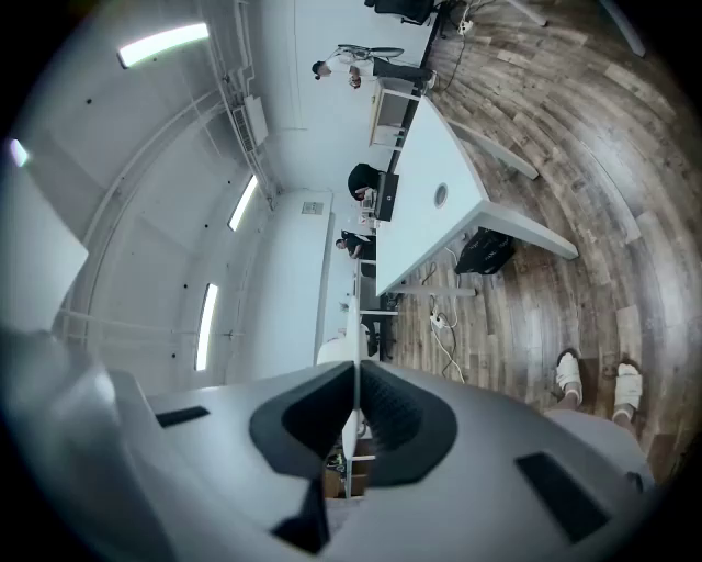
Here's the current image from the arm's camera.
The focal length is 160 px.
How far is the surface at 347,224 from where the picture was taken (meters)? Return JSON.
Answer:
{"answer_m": 4.24}
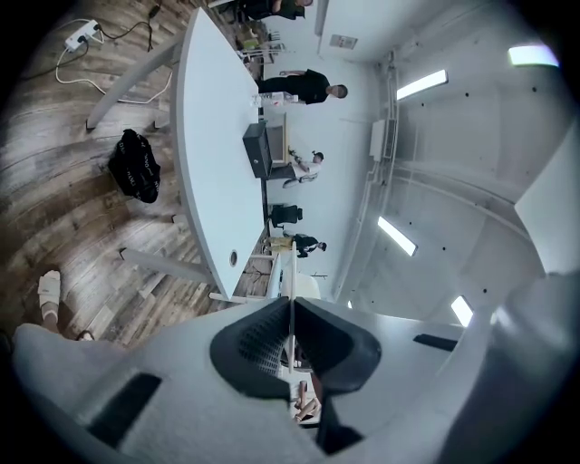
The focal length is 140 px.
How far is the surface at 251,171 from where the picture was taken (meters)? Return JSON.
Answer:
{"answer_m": 0.65}
